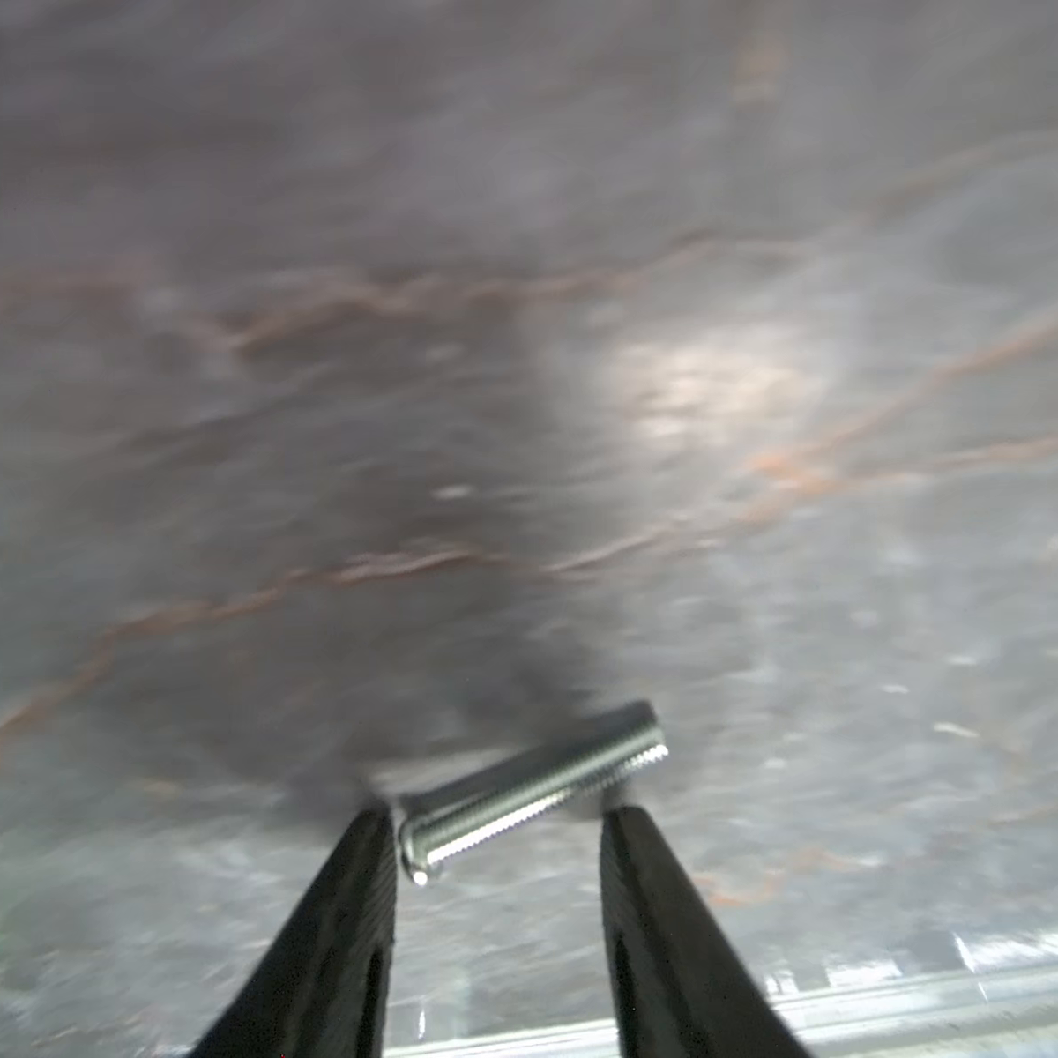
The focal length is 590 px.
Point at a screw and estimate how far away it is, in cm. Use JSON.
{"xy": [538, 780], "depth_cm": 8.8}
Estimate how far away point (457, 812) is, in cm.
9.1
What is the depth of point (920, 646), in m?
0.080
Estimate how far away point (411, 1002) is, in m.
0.135
